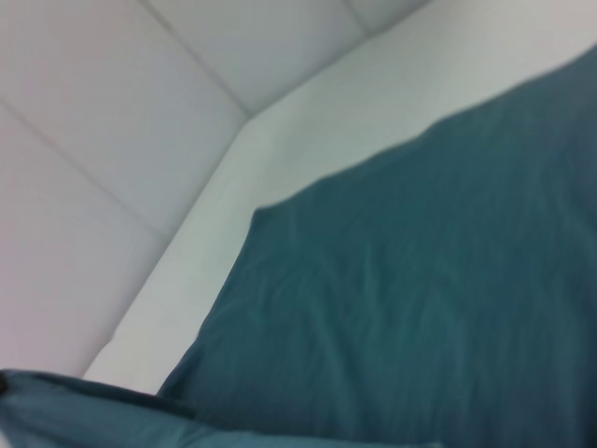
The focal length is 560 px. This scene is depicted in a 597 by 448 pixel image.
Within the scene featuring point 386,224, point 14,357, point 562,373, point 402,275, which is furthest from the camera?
point 14,357

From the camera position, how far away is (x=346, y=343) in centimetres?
47.9

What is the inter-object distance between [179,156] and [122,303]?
332 mm

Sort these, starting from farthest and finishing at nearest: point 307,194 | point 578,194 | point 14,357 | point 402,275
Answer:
point 14,357
point 307,194
point 402,275
point 578,194

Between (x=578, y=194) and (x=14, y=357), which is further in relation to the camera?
(x=14, y=357)

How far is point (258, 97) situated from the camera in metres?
1.27

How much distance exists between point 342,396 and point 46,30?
912 mm

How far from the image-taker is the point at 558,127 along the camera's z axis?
1.571 feet

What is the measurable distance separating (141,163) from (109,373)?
435mm

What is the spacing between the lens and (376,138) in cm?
73.1

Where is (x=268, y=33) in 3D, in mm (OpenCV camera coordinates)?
(-71, -388, 1139)

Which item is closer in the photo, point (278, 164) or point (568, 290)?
point (568, 290)

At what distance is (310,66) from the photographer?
115.8cm

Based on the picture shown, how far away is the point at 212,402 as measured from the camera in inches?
22.45

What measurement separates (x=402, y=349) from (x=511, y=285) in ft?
0.31

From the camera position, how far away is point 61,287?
37.99 inches

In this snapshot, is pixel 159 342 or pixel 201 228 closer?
pixel 159 342

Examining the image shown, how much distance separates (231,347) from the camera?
624mm

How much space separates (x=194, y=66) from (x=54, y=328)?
0.63m

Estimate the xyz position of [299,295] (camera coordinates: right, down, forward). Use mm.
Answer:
(-4, 73, 596)

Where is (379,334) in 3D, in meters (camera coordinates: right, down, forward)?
(0.061, 0.088, 0.459)

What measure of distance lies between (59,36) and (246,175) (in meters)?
0.43

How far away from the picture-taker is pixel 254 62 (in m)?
1.21
